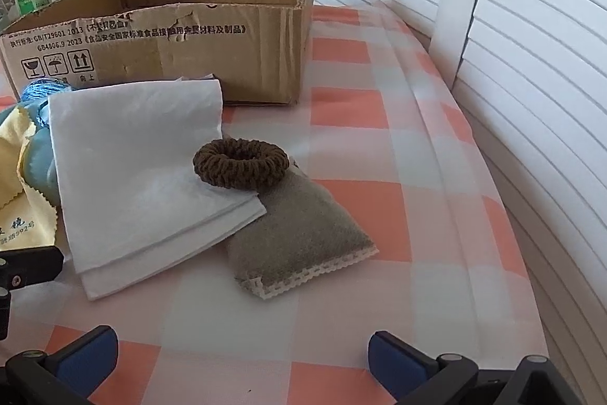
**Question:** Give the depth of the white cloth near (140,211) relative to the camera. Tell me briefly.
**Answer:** Depth: 0.191 meters.

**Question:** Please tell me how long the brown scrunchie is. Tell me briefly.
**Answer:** Somewhere around 0.047 meters.

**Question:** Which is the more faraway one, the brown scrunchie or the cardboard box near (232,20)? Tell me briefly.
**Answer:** The cardboard box sits farther back.

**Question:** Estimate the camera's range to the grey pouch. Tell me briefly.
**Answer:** About 0.176 meters from the camera.

